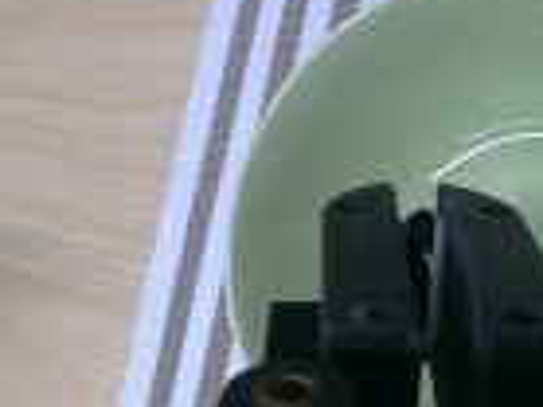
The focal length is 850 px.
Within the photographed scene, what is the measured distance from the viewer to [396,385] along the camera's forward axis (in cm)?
7.7

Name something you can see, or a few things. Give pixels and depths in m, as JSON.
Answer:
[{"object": "bowl", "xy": [517, 95], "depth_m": 0.220}]

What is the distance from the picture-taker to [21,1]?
42.7 cm

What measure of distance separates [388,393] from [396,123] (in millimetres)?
159

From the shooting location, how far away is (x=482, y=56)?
0.697ft

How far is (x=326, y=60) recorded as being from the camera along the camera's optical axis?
0.712 feet

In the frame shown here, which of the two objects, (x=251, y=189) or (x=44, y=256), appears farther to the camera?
(x=44, y=256)

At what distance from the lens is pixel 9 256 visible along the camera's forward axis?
1.274ft

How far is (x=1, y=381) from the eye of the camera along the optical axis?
373 mm

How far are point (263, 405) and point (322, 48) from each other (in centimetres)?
15.6

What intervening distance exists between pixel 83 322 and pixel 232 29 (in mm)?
132

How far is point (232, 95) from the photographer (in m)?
0.327

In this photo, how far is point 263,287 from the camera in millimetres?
221

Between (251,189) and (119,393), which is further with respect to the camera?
(119,393)

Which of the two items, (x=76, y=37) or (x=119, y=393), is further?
(x=76, y=37)

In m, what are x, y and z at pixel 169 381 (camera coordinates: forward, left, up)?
(0.316, 0.037, -0.065)

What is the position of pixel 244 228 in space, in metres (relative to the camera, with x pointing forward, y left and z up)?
(0.222, 0.007, -0.007)

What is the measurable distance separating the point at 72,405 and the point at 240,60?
0.151 metres
